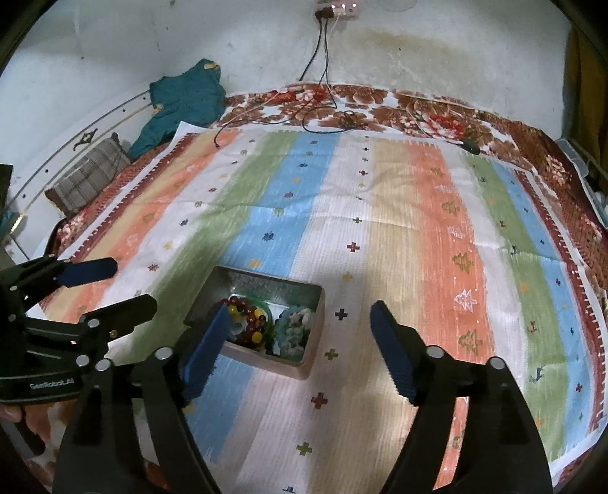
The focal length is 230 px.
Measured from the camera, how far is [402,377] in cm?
7.5

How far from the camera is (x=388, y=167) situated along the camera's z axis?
0.50 meters

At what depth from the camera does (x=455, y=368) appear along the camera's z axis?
0.07 metres

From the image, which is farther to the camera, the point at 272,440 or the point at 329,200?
the point at 329,200

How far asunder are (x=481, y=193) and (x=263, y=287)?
530 mm

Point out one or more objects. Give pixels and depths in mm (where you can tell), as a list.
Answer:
- striped cloth (418, 228): 369 mm
- grey metal box (315, 338)
- checked pillow (91, 175)
- teal garment (182, 103): 761 mm

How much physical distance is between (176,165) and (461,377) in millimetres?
786

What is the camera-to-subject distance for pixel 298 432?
188 millimetres

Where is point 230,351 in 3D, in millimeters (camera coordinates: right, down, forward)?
(-78, 111, 225)

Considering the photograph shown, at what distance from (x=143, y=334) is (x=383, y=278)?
36.7 centimetres

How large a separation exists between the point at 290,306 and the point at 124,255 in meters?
0.38

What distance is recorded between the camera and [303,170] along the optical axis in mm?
518

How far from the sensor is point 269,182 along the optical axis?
0.50 meters

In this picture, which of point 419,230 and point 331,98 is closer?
point 419,230

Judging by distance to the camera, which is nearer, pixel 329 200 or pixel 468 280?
pixel 468 280

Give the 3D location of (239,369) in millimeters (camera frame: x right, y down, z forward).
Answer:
(-76, 144, 245)

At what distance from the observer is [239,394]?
22.2cm

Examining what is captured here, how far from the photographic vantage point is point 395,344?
0.09m
